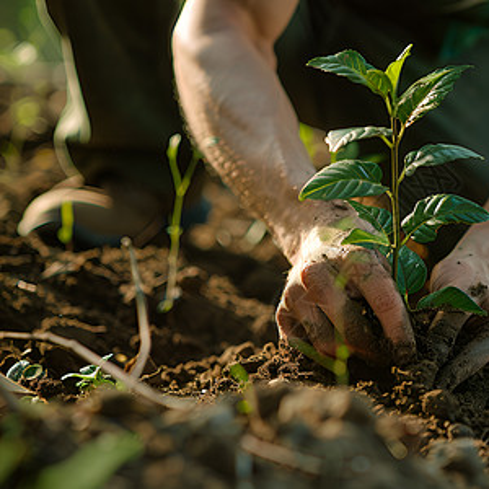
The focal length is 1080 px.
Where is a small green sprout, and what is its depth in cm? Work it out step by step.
Pixel: (370, 173)
Edge pixels: (357, 52), (426, 307)
Size in pixels = sqrt((426 - 357)^2 + (307 - 52)^2) = 264 px
Real size: about 20.0 cm
Distance = focal length * real size / size in pixels = 1080 * 20.0 / 264 = 81.8 cm
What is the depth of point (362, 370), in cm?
87.8
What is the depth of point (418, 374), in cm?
83.4
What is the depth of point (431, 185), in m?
1.217
